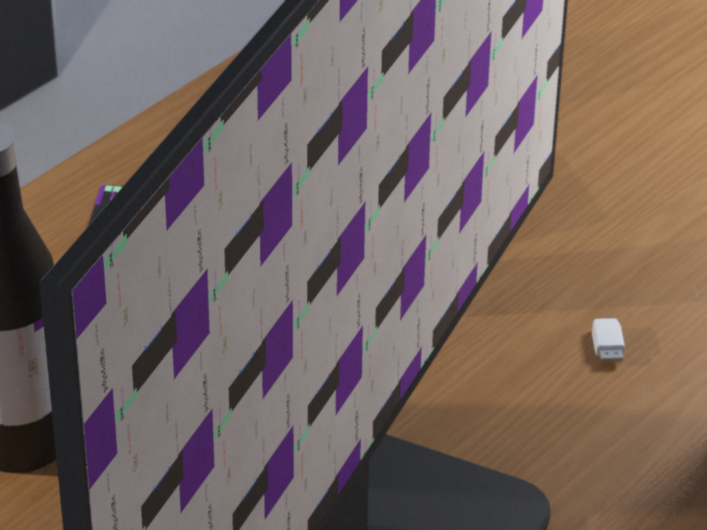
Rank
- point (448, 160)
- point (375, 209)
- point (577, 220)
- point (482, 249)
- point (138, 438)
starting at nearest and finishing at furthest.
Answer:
point (138, 438), point (375, 209), point (448, 160), point (482, 249), point (577, 220)

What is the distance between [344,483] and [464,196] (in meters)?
0.178

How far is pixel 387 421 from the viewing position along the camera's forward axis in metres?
1.331

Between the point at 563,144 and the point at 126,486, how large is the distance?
75.5 cm

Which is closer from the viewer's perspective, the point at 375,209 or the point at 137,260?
the point at 137,260

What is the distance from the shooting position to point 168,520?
3.483 feet

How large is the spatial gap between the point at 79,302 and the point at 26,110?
6.838 ft

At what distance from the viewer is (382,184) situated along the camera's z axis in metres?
1.204

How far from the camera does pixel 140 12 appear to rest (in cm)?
312.7

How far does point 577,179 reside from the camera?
1.667m

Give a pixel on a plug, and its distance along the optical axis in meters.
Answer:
[608,340], 1.524 meters

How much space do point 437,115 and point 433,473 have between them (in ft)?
0.883

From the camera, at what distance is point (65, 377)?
91.9cm

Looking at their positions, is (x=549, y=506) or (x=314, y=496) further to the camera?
(x=549, y=506)

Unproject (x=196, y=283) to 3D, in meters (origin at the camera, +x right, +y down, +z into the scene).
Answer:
(-0.067, 0.008, 1.012)

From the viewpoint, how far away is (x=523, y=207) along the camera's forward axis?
4.819 ft

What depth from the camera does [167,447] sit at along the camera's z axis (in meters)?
1.036

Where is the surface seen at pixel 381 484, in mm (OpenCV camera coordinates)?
(17, 131, 1424)
